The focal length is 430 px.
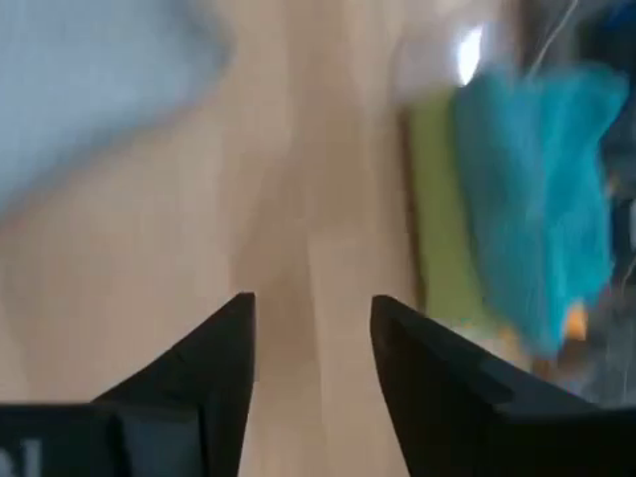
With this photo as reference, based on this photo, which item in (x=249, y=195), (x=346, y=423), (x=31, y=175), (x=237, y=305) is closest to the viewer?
(x=237, y=305)

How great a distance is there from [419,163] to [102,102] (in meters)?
0.186

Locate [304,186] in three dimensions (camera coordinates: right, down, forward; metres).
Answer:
(-0.008, -0.028, 0.234)

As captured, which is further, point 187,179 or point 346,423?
point 346,423

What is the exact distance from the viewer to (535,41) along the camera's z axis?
36.6 cm

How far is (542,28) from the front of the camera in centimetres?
36.5

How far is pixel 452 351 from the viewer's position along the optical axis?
7.4 centimetres

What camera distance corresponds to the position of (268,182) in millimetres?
219

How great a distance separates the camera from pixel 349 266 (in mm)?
257

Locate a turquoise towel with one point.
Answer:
(546, 199)

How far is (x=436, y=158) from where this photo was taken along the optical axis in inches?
10.51

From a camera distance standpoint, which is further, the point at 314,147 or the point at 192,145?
the point at 314,147

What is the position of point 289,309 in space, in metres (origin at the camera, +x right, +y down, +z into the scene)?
(-0.016, 0.038, 0.231)

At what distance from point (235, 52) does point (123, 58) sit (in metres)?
0.054

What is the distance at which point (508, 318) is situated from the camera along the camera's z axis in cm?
24.8

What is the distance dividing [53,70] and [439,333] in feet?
0.521

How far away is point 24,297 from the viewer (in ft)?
0.498
